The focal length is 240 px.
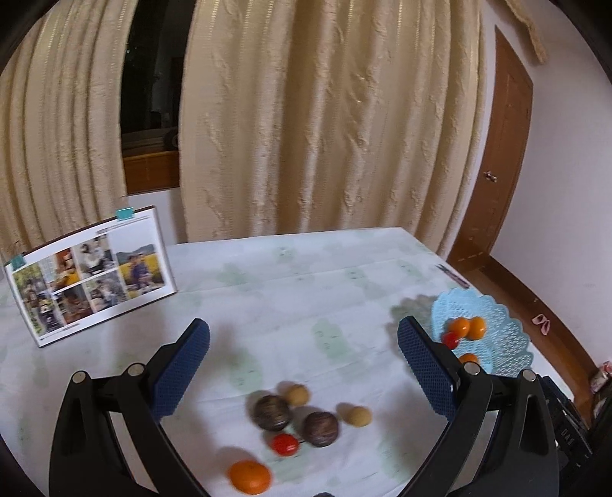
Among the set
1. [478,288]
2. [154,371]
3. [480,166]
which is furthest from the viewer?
[478,288]

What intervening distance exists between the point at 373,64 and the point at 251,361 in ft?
2.431

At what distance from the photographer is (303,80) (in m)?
0.500

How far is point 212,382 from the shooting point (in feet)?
0.755

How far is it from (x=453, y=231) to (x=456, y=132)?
48.6 cm

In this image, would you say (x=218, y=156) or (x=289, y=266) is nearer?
(x=289, y=266)

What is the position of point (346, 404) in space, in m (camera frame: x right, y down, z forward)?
(0.050, 0.176, 0.227)

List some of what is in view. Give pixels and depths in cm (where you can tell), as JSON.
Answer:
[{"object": "tan fruit", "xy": [295, 395], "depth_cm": 21.7}, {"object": "photo card", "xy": [92, 275]}, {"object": "cream curtains", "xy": [325, 115]}, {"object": "loose orange", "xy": [249, 476]}, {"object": "cloth", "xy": [338, 376], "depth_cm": 26.1}]

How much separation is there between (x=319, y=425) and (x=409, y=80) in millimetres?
935

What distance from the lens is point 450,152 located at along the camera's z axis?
77.8 cm

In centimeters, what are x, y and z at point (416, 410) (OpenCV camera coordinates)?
(13.9, 19.4, 21.6)

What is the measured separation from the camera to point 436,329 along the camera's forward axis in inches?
11.92

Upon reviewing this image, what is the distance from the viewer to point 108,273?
25.7 cm

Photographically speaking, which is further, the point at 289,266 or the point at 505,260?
the point at 505,260

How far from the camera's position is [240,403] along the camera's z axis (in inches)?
8.47

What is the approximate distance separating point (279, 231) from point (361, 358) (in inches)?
22.59

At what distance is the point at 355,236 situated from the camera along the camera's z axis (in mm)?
567

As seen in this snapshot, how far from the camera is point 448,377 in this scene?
0.062 meters
